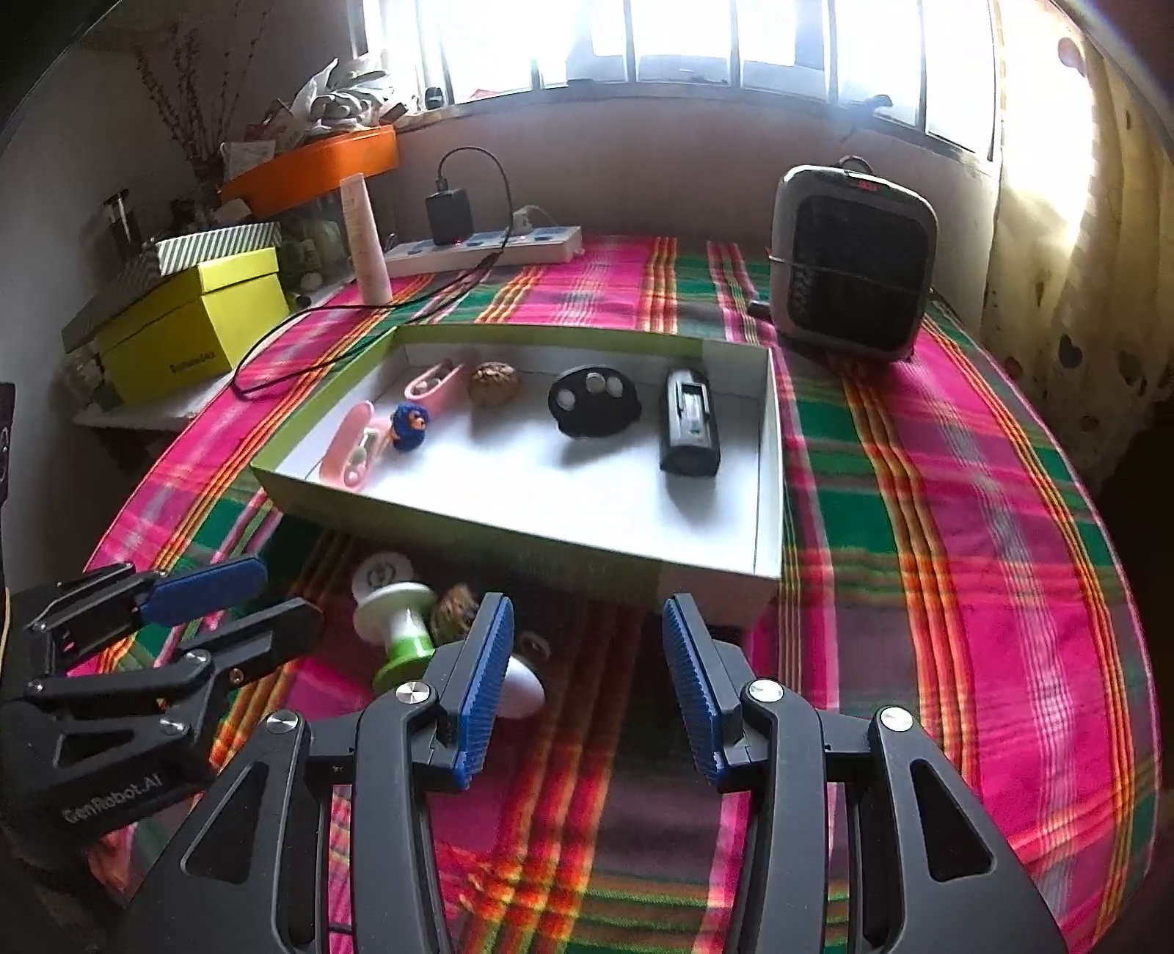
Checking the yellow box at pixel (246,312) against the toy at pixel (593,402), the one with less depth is the toy.
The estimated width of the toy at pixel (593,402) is 5 cm.
